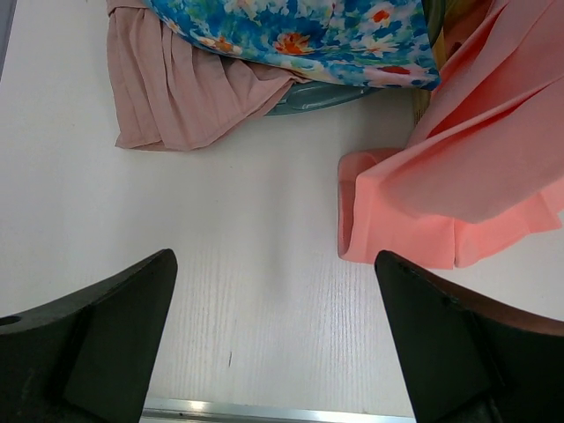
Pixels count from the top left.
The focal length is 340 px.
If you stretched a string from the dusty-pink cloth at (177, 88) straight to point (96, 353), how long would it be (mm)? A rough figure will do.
240

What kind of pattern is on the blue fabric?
A colorful floral print

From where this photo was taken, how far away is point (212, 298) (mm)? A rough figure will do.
346

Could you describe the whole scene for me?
Several pieces of fabric lie at the top and right of a pale, plain surface, including a dusty-pink cloth, a blue floral one and a coral one. Part of a teal object shows beneath the floral fabric. Two dark gripper fingers reach in from the lower corners, and a shiny strip runs along the bottom edge.

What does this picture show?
It shows a gripper's two dark fingers over a pale surface with colorful pieces of fabric along the top and right side.

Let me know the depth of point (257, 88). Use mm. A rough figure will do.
272

